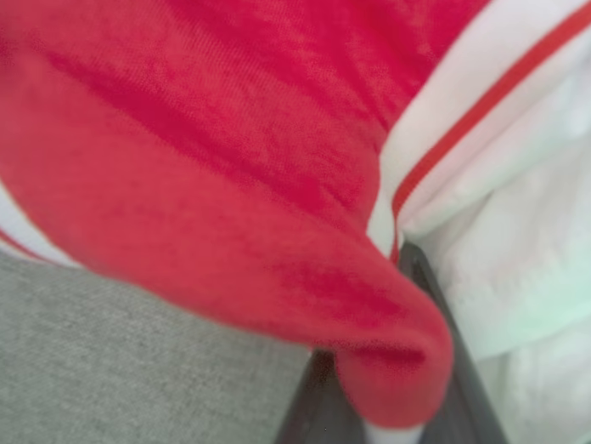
the depth at the spot at pixel (10,293)? I need it in inches.
=> About 4.4 inches.
How far into the scene is the spot at pixel (56,272), counting from the camera? I need it in inches.
=> About 4.3 inches.
What's the depth to the spot at pixel (437,199)? I need it in inches.
=> About 3.5 inches.
Range to the spot at pixel (400,153)? I need it in inches.
=> About 3.6 inches.
Can you tell how far the spot at pixel (335,135) is from the camera? I need it in inches.
=> About 3.6 inches.
Give an estimate of the distance between the spot at pixel (284,65) and the spot at pixel (56,272). I need it in inches.
=> About 2.9 inches.
Say the depth of the spot at pixel (280,83). I need it in inches.
=> About 3.7 inches.
please estimate depth for the spot at pixel (284,65)
I need it in inches.
=> About 3.7 inches.
